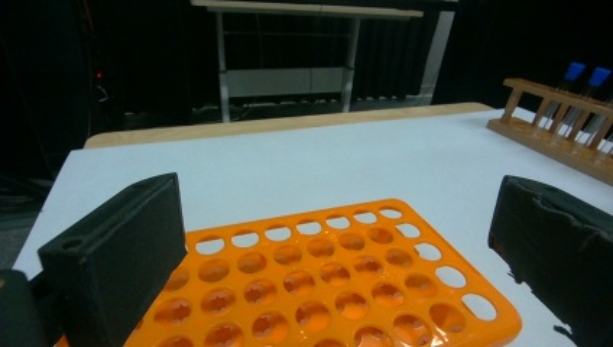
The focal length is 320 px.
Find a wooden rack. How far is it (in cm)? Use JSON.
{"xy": [577, 155], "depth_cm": 44.1}
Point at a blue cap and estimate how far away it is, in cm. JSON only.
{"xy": [576, 68], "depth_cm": 42.9}
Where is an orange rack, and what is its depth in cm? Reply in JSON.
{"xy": [341, 276], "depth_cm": 19.2}
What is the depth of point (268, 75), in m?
1.786
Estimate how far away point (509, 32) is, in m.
1.179
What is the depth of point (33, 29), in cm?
107.3
